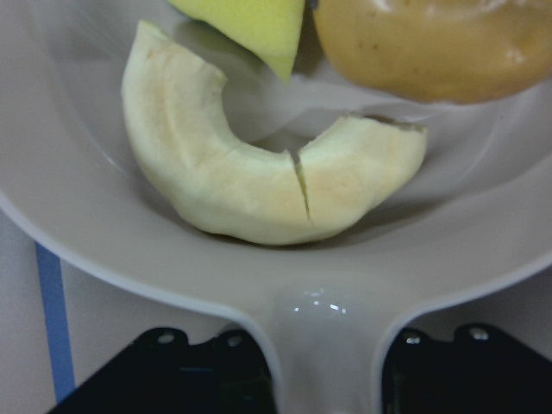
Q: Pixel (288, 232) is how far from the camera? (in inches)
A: 5.5 in
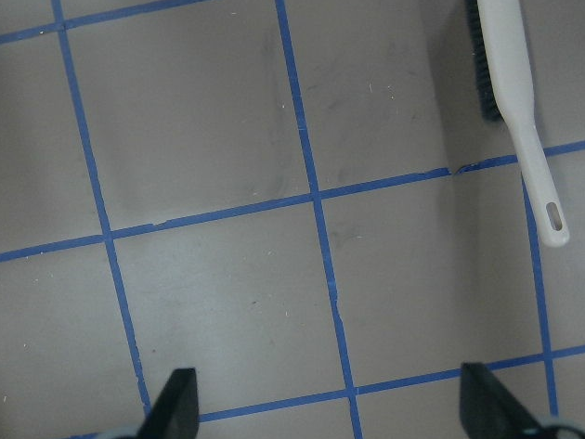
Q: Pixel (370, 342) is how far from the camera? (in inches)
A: 20.0 in
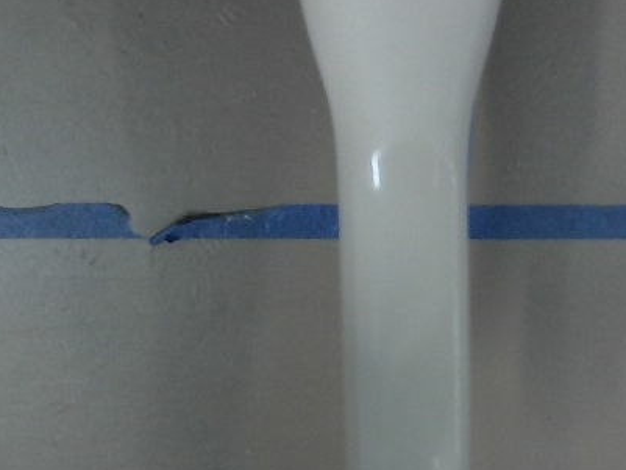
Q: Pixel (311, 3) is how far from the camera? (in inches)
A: 5.2 in
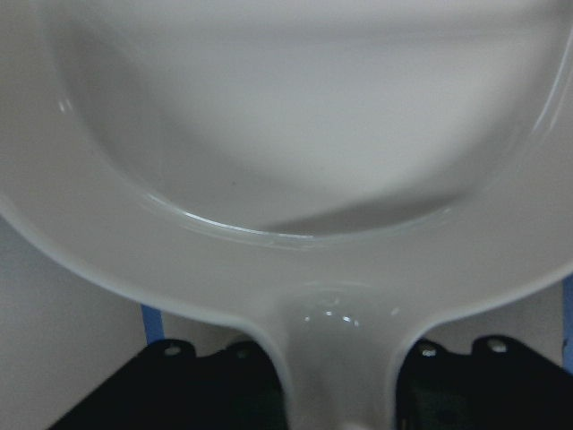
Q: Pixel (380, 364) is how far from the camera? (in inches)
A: 4.6 in
